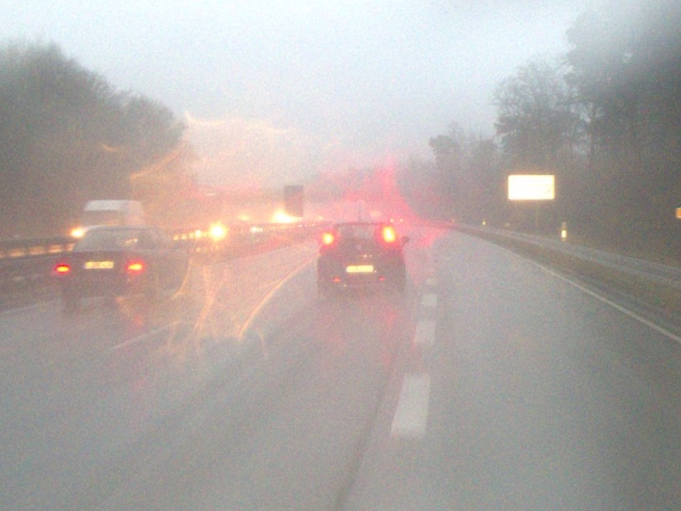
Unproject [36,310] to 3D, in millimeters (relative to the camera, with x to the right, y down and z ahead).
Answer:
(-4861, 833, 20380)

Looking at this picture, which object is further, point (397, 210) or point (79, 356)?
point (397, 210)

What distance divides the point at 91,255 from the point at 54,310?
102cm

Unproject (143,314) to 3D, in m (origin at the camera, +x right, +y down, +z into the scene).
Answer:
(-3.17, 0.90, 20.44)

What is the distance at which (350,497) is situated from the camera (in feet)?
22.6

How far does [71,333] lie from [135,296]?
3.78 feet

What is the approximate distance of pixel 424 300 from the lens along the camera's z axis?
2228 centimetres

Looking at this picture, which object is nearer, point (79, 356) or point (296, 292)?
point (79, 356)

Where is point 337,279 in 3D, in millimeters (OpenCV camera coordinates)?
(-36, 419, 22516)

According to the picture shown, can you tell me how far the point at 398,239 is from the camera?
2251cm

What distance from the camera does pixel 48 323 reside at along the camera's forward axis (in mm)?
20267

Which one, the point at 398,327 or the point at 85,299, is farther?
the point at 398,327

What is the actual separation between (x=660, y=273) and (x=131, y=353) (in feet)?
86.3

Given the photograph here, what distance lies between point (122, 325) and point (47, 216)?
2.06 meters

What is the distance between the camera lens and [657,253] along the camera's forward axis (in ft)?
139

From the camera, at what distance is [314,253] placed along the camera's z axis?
22.5 m

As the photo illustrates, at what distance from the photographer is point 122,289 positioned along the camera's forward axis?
20.4 metres

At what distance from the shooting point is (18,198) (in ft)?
66.5

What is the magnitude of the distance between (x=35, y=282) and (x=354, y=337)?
561 centimetres

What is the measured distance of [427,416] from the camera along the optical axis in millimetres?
9367

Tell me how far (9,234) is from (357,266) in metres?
5.99
